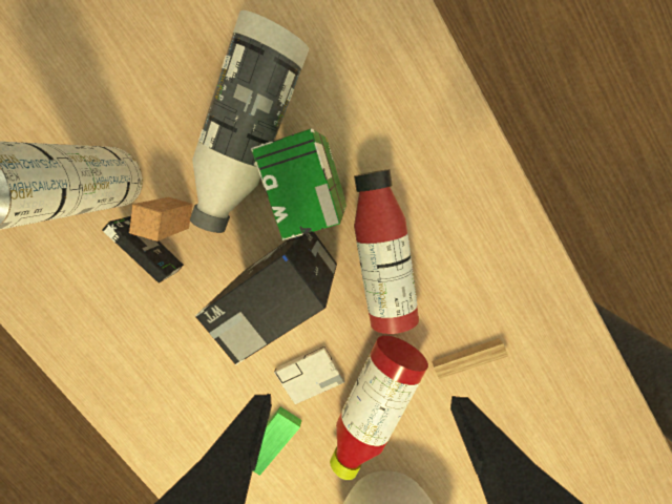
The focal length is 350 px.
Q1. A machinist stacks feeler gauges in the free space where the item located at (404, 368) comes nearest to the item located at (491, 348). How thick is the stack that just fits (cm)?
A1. About 1.6 centimetres.

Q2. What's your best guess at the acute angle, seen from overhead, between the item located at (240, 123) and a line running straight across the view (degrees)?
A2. About 66°.

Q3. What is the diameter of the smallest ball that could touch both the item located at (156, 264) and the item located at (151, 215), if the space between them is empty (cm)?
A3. About 1.9 centimetres.

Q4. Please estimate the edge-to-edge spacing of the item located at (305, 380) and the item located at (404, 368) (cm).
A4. About 1.1 centimetres.

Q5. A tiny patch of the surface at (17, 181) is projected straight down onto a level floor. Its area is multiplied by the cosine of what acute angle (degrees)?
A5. About 90°.

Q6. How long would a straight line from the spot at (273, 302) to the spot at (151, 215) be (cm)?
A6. About 12.8 centimetres.

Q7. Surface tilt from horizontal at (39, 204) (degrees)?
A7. About 90°.

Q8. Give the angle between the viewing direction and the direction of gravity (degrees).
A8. About 15°.

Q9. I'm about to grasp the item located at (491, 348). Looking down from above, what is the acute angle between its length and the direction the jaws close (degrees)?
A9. About 25°.

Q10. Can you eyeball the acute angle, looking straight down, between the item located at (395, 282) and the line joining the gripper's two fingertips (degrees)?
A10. About 80°.

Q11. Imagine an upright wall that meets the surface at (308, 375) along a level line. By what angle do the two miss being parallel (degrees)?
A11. About 90°.

